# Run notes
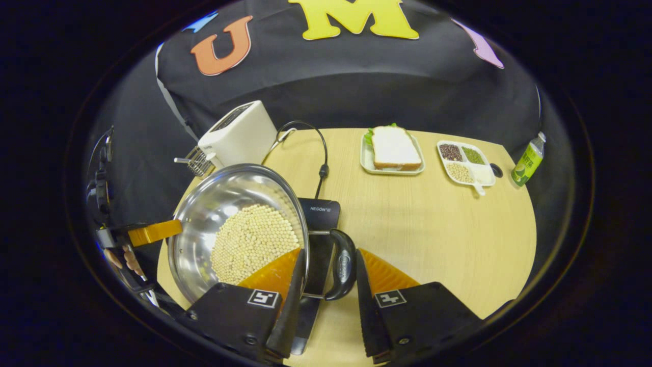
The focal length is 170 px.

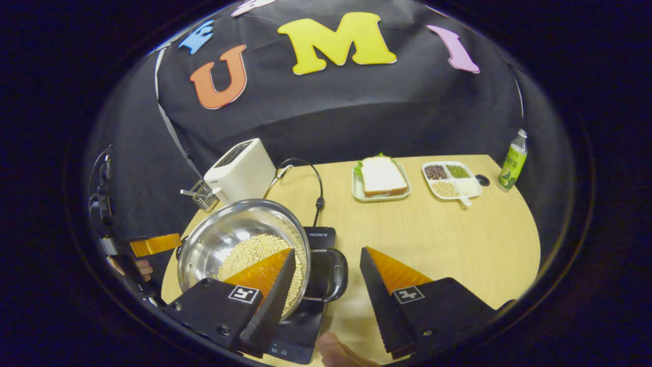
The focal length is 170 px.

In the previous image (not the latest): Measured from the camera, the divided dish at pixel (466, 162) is 30.1 centimetres away.
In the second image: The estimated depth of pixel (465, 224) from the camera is 26.2 centimetres.
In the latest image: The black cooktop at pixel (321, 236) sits 28.7 centimetres from the camera.
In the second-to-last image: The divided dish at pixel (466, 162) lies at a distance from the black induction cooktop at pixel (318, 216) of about 39.1 centimetres.
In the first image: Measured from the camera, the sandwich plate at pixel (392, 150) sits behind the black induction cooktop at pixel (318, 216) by 8.7 centimetres.
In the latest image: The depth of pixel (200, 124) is 54.8 centimetres.
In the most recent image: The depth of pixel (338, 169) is 53.6 centimetres.
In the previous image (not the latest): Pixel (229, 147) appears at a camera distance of 31.5 centimetres.
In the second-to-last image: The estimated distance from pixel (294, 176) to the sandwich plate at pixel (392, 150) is 24.5 centimetres.
